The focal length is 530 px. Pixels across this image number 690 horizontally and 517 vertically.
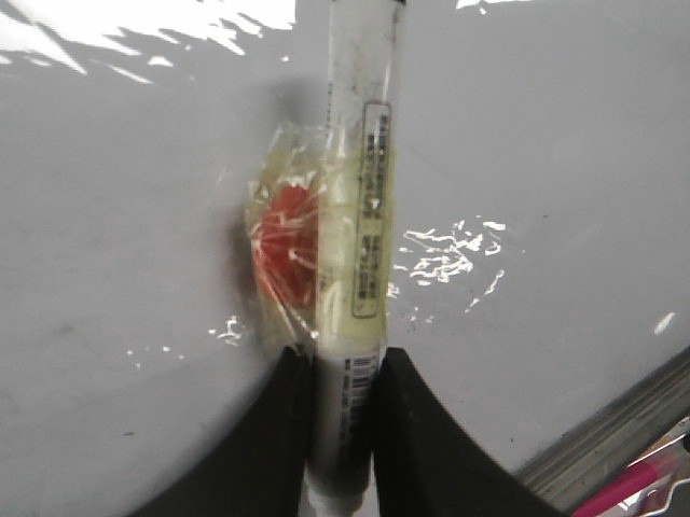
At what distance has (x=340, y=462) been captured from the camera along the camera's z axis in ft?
0.339

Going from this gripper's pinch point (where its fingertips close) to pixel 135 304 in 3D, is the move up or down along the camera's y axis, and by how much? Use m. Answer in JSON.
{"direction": "up", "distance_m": 0.019}

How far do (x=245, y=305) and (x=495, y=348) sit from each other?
83mm

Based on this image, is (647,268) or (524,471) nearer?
(524,471)

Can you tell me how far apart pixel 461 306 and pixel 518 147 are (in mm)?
58

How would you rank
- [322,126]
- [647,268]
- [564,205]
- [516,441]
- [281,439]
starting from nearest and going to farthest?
[281,439]
[322,126]
[516,441]
[564,205]
[647,268]

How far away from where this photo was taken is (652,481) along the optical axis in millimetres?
365

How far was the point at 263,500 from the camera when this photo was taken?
2.47 inches

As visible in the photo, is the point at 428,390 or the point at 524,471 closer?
the point at 428,390

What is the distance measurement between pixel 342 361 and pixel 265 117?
0.214ft

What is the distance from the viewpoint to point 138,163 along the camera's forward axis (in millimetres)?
117

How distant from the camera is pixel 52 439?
0.105 m

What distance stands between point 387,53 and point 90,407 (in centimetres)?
9.1

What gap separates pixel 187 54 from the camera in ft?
0.408

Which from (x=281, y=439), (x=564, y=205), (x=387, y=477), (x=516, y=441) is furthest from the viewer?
(x=564, y=205)

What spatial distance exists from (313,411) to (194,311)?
36 millimetres

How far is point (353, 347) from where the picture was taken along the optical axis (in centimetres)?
10.1

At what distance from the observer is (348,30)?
0.097 meters

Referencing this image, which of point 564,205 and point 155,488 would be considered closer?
point 155,488

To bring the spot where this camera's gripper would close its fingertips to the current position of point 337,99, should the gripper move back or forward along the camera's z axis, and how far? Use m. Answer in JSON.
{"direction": "back", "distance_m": 0.019}

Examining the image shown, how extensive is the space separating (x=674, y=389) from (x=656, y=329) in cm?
2.4

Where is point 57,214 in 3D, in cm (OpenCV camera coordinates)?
(-5.8, -0.4, 10.8)

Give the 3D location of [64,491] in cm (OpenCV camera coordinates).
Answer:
(-5.5, 5.0, 10.5)

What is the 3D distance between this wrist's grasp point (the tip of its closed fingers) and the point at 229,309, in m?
0.032

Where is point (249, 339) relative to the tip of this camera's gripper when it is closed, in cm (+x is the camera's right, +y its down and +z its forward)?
(-2.2, -0.9, 1.0)

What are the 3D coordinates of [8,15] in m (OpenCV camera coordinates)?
(-0.067, -0.044, 0.107)

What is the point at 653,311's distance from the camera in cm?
20.9
